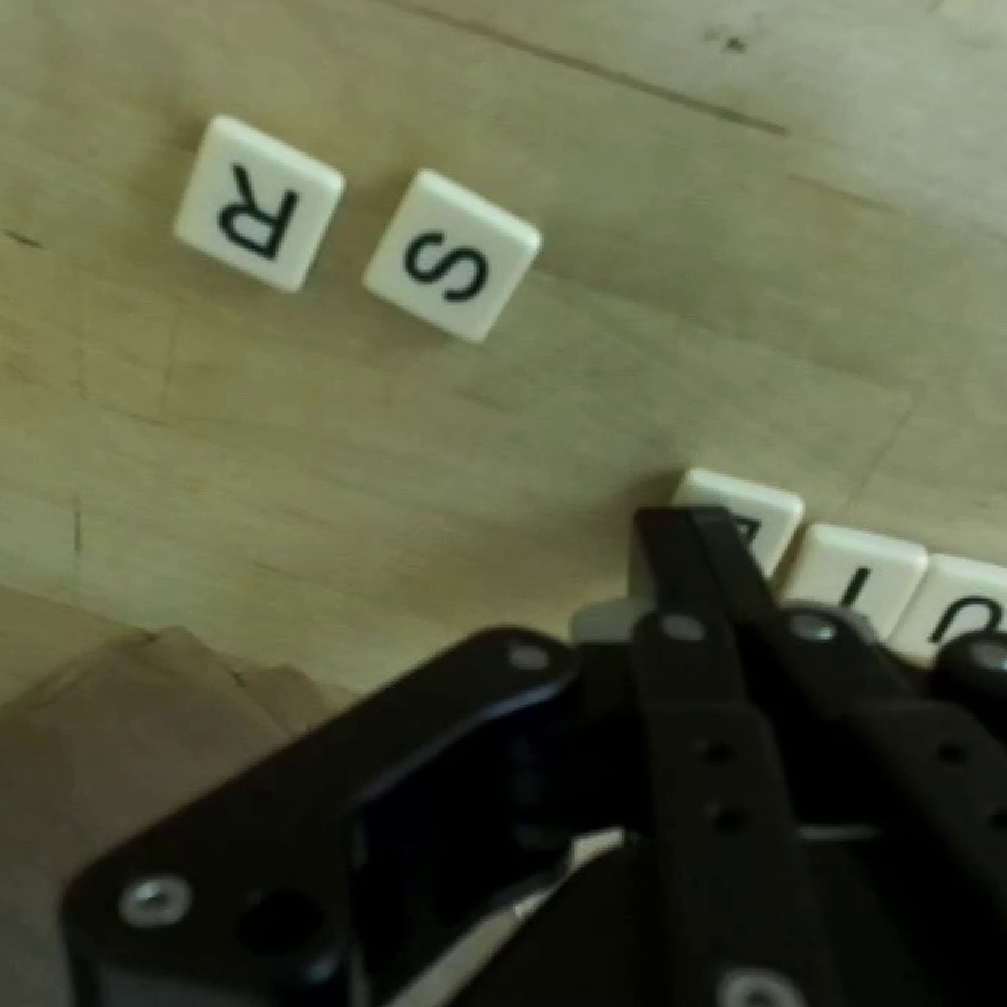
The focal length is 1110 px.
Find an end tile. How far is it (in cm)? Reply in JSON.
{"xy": [748, 501], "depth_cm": 17.0}
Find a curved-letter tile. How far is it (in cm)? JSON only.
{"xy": [965, 603], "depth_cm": 17.4}
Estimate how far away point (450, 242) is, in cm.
14.8
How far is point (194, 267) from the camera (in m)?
0.160
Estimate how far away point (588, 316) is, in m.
0.157
